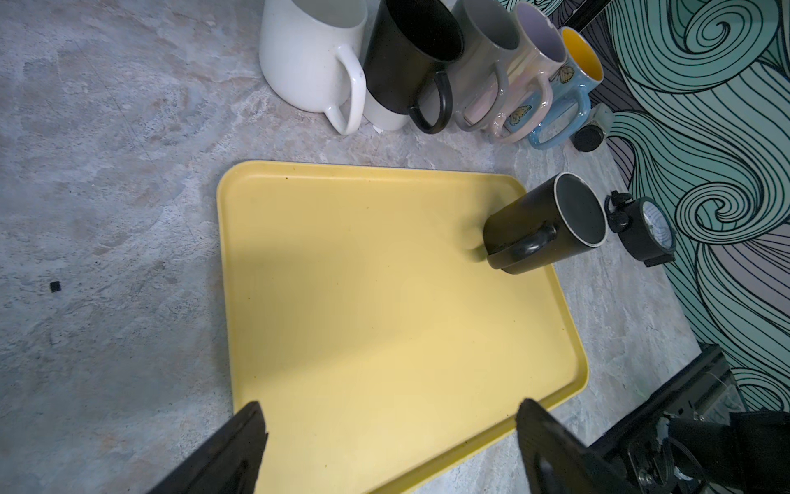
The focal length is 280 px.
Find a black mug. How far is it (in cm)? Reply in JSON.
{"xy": [549, 225], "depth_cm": 26.6}
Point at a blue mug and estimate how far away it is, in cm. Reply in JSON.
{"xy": [577, 78], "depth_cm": 35.3}
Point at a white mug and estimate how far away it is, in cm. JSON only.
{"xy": [311, 31], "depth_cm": 22.7}
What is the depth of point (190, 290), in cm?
20.4
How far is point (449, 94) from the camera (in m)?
0.264
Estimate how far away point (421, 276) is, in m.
0.290
